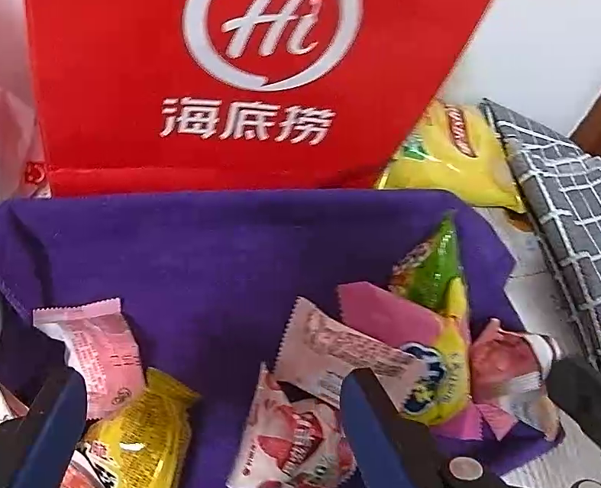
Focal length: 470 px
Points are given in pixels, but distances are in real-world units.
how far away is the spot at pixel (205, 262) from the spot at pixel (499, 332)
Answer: approximately 0.186m
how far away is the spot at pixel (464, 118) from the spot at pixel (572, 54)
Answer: approximately 0.221m
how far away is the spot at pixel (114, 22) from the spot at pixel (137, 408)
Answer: approximately 0.167m
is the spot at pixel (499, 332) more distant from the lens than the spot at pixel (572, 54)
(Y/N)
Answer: N
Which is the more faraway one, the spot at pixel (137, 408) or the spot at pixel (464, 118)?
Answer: the spot at pixel (464, 118)
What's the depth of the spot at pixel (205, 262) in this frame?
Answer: approximately 0.290m
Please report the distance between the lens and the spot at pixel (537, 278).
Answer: approximately 0.400m
